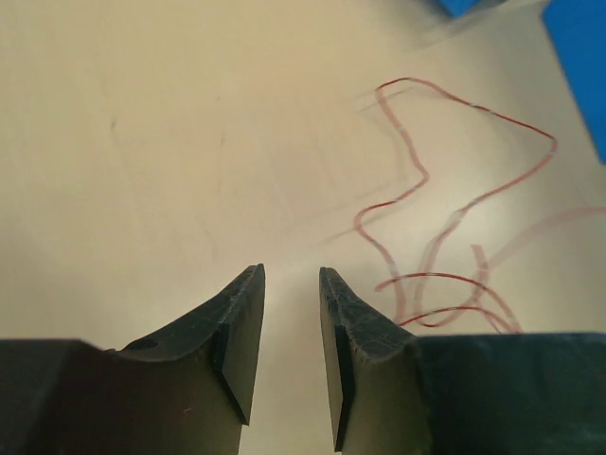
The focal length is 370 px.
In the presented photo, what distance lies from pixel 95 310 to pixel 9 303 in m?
0.06

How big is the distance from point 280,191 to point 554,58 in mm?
228

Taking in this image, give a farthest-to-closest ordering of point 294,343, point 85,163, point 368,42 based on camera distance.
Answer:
1. point 368,42
2. point 85,163
3. point 294,343

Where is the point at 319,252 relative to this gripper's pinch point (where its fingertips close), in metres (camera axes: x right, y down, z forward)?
(0.015, -0.003, 0.095)

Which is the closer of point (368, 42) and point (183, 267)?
point (183, 267)

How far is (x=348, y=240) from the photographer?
0.807 feet

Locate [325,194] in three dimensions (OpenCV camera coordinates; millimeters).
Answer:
(13, -26, 252)

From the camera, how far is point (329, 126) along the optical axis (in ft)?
0.86

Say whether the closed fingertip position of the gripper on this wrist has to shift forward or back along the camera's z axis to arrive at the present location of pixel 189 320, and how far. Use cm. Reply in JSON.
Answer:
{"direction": "back", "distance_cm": 5.8}

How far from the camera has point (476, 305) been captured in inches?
9.37

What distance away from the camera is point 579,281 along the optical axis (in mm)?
241

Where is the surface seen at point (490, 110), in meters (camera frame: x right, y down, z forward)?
(0.134, -0.088, 0.265)

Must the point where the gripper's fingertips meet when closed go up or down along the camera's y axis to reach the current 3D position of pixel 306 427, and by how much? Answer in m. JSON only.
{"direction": "down", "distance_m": 0.101}

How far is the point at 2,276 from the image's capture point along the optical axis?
0.24 meters

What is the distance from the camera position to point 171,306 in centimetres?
23.6

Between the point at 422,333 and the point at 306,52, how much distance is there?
0.21m

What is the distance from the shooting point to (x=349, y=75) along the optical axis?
270 mm

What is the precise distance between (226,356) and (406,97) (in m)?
0.24

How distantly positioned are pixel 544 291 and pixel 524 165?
87 millimetres

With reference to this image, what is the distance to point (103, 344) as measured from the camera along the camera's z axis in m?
0.23

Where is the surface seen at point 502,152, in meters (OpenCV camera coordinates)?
(0.138, -0.057, 0.259)

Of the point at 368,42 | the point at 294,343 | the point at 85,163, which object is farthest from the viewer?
the point at 368,42

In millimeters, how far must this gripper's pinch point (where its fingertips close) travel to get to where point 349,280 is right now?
99

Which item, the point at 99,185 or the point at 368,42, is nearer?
the point at 99,185

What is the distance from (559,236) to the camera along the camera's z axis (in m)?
0.25

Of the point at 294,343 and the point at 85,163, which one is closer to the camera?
the point at 294,343

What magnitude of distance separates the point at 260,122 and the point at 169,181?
7.5 centimetres
